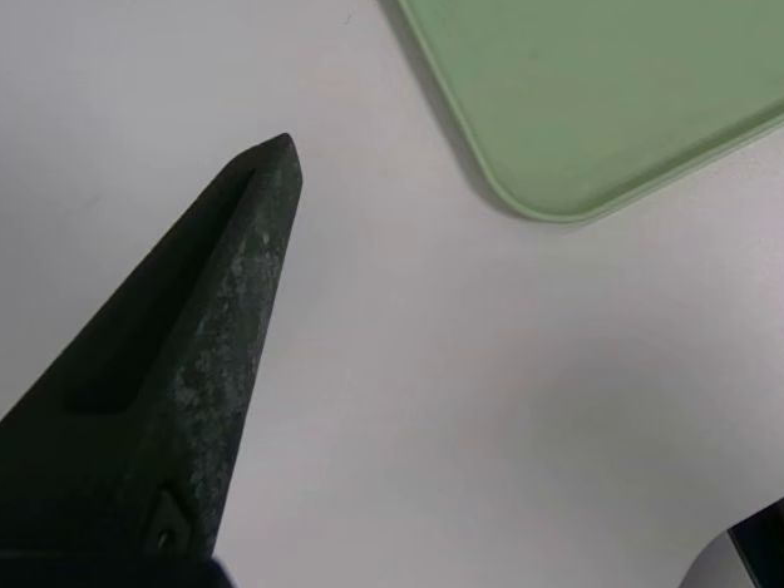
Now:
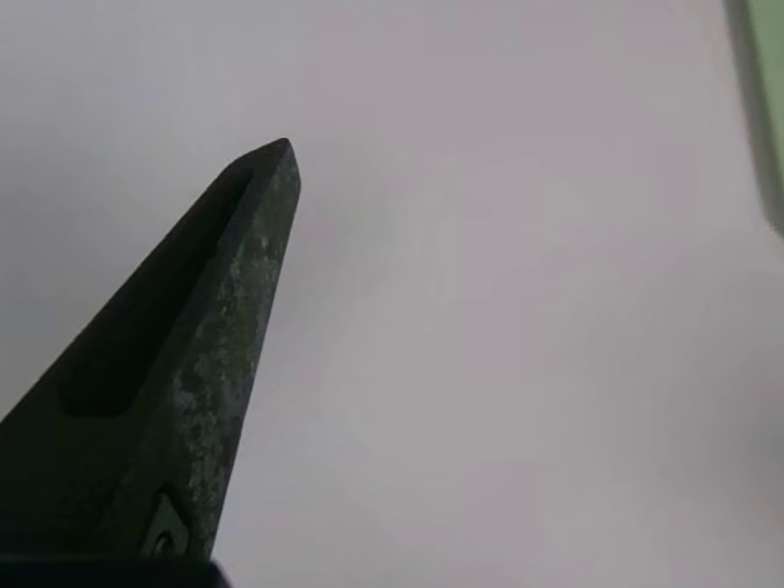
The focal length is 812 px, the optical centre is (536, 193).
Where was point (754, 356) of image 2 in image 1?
[507, 348]
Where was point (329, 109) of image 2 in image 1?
out of view
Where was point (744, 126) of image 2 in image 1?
[425, 102]
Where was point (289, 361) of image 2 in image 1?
hidden
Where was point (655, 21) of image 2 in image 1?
[289, 14]
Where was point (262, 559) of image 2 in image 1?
out of view
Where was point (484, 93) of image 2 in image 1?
[123, 167]
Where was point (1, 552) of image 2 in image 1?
on the gripper
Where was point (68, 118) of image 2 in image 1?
out of view
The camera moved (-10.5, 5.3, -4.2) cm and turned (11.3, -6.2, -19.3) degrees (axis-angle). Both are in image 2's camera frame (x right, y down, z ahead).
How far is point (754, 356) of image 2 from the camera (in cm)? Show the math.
Same point in image 1: (507, 348)
Lens distortion: small
With the camera's turn undone = (507, 348) rotated by (-11.3, 6.2, 19.3) degrees = (514, 515)
Disparity in x = 514 - 754 = -240 px
Pixels from centre = 514 - 536 = -22 px
Depth = (focal length × move right - pixels from centre × move ahead) / disparity = (812 × (-10.5) - (-22) × (-4.2)) / (-240) = (-8526 - 92.4) / (-240) = -8618.4 / (-240) = 35.9 cm
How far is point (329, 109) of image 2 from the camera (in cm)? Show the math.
Same point in image 1: out of view, so can't triangulate
Depth ≈ 37.8 cm
